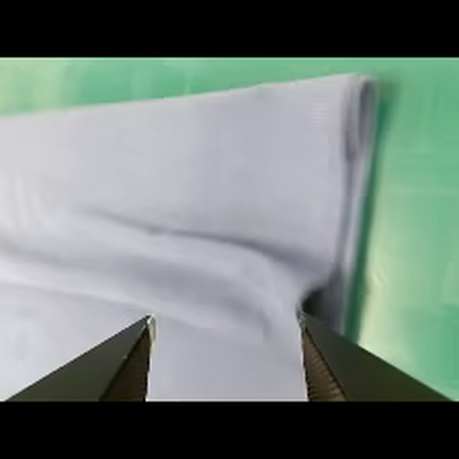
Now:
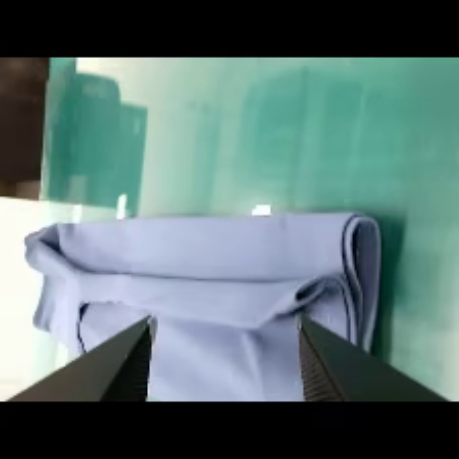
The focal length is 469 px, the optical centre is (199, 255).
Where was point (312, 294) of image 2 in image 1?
moved
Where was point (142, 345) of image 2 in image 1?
on the gripper
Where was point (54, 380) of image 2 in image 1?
on the gripper
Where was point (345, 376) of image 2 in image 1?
on the gripper
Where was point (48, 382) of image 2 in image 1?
on the gripper
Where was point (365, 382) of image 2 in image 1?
on the gripper
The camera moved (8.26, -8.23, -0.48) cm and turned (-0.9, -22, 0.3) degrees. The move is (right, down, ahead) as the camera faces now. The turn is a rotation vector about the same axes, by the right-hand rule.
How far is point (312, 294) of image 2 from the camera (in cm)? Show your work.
Same point in image 1: it moved, so can't triangulate
Depth by eye ≈ 25.6 cm
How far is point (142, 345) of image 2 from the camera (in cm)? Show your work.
Same point in image 1: it moves with the camera, so can't triangulate
Depth by eye ≈ 14.3 cm
